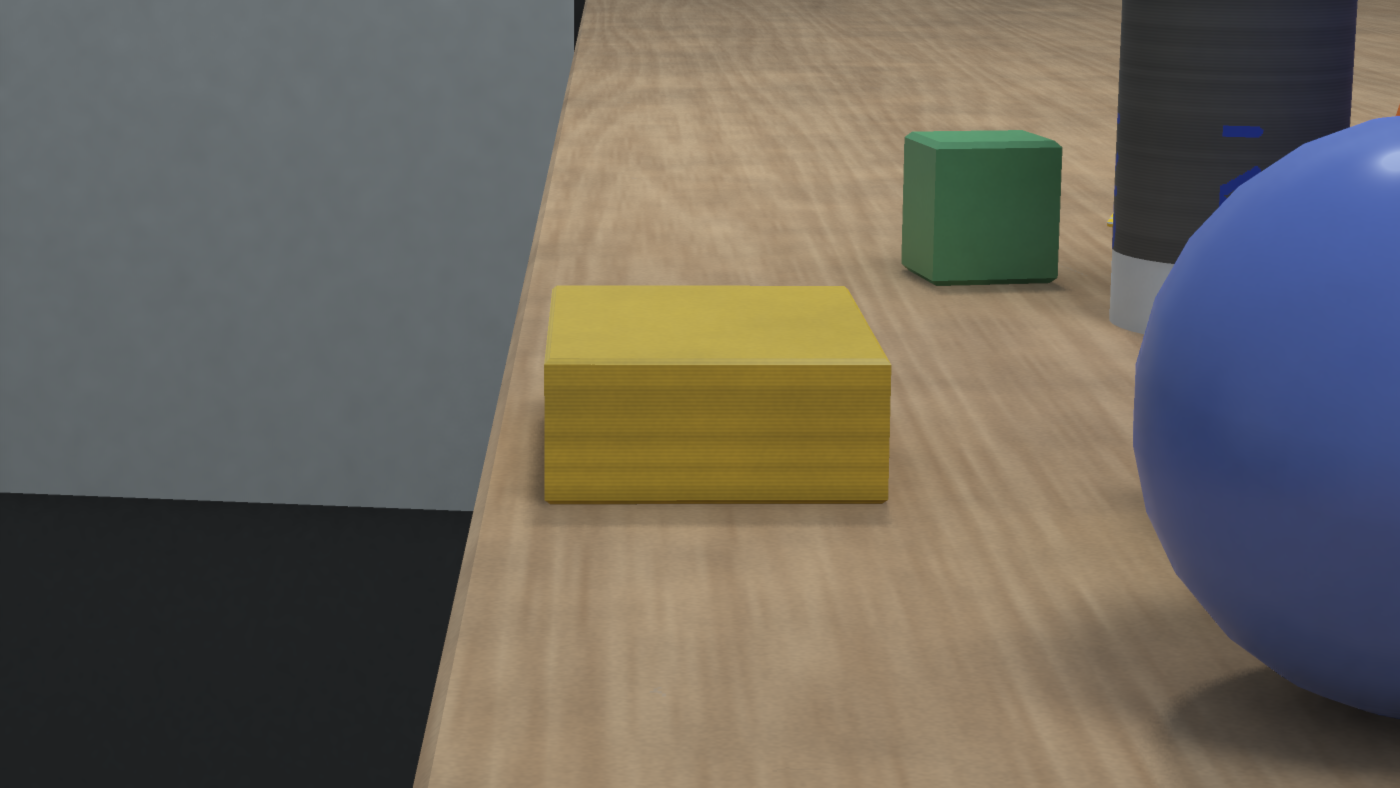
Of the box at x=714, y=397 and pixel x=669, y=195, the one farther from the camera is pixel x=669, y=195.
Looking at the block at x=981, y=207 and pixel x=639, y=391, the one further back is the block at x=981, y=207.
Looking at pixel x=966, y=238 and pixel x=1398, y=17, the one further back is pixel x=1398, y=17.
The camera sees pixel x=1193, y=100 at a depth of 498 millimetres.
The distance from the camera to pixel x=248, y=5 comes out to 3436 millimetres.
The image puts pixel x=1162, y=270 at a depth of 508 millimetres.
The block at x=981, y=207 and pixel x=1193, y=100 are 78 millimetres apart.
